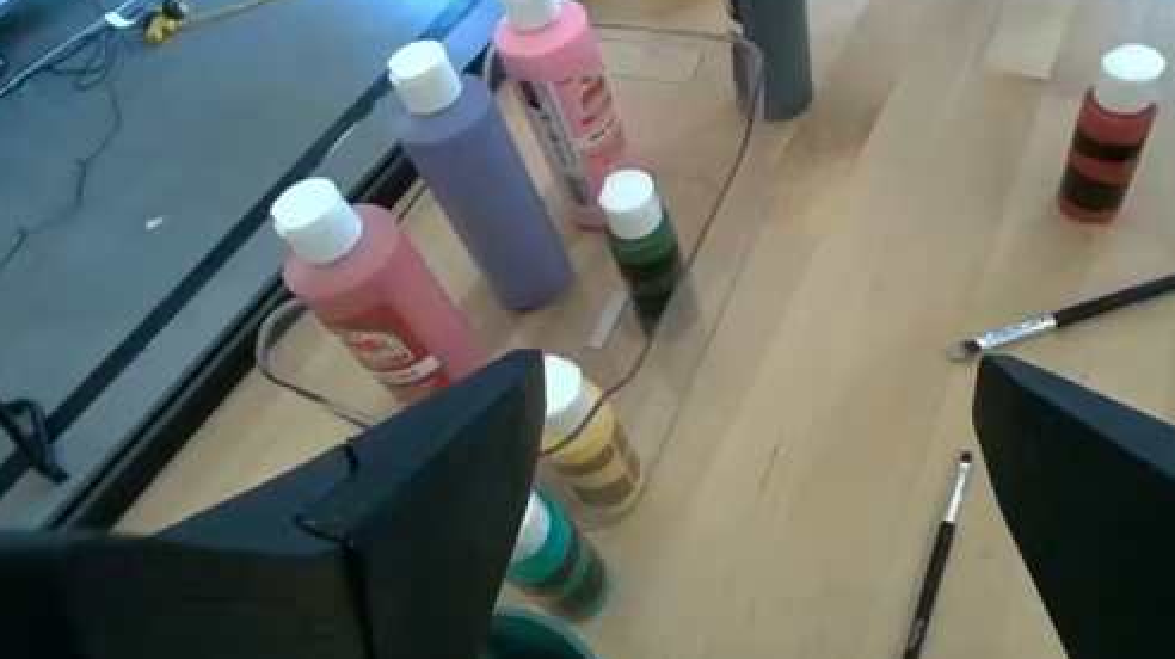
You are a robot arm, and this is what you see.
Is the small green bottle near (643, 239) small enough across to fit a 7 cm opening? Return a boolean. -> true
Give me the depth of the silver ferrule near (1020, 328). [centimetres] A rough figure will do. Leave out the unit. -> 39
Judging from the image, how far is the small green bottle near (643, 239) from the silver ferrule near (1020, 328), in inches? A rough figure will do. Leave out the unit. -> 8
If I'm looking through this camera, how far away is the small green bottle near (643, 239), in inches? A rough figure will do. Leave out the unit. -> 14
